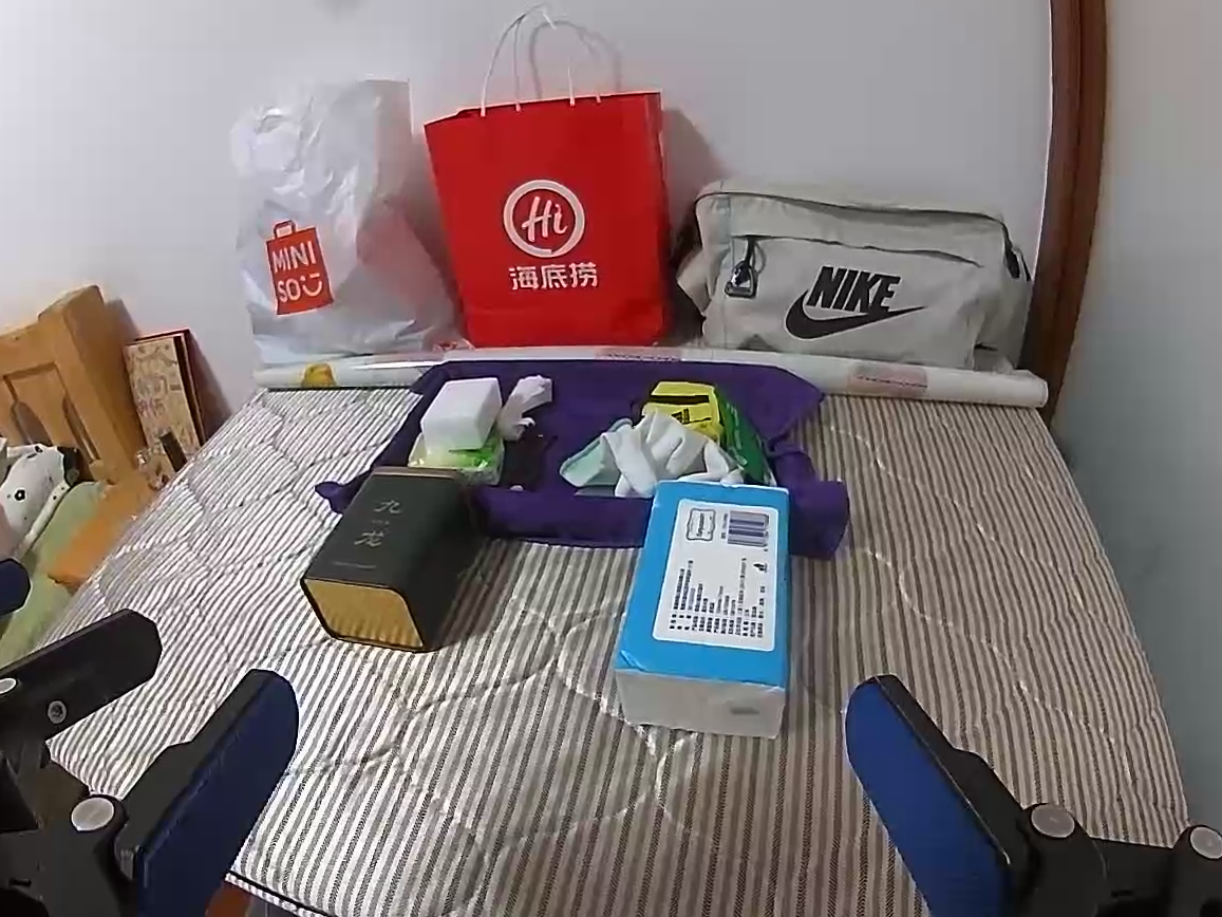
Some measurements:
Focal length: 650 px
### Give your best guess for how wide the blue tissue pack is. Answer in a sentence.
I'd put it at 8.9 cm.

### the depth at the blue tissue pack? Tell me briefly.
Around 34.8 cm.

